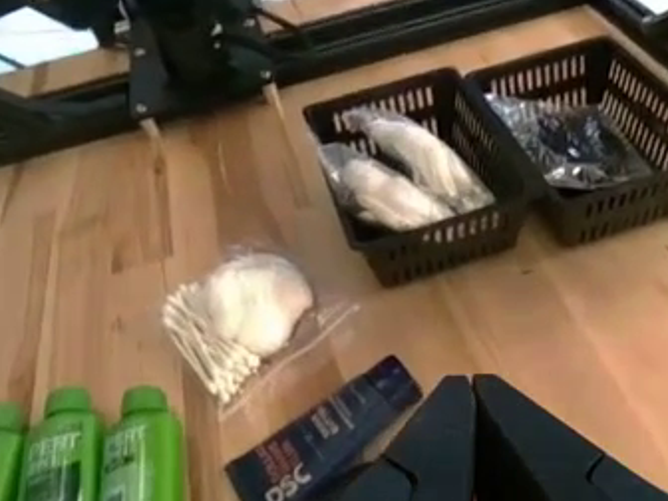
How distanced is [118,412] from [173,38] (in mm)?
323

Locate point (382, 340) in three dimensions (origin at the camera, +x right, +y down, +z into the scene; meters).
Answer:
(0.029, 0.052, 0.367)

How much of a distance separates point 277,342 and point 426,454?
0.30 metres

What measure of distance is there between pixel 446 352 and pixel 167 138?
33.3cm

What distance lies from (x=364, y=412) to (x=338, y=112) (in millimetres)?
232

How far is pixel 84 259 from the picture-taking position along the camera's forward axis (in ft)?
1.56

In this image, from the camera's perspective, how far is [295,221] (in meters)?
0.46

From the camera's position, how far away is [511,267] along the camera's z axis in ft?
1.26

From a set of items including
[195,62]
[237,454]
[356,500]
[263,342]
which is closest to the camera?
[356,500]

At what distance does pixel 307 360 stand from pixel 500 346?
10.8 centimetres

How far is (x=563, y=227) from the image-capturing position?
36.0 cm

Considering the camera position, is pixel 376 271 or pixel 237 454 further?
pixel 376 271

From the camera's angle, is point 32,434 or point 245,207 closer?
point 32,434

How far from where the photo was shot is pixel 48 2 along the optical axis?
30.5cm

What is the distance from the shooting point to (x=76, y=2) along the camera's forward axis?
0.32 metres

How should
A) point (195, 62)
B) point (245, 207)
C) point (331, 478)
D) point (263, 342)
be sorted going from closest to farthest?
point (331, 478) → point (263, 342) → point (245, 207) → point (195, 62)

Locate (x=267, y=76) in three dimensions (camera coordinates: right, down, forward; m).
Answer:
(-0.054, -0.148, 0.572)

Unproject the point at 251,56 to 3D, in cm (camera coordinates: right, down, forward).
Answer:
(-6.9, -16.8, 58.6)

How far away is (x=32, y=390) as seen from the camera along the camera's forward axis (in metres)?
0.40

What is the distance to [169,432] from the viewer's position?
0.33 metres

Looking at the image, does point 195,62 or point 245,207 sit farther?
point 195,62

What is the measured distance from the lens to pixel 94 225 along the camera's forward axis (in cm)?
50.4

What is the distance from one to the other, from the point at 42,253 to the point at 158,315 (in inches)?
4.97
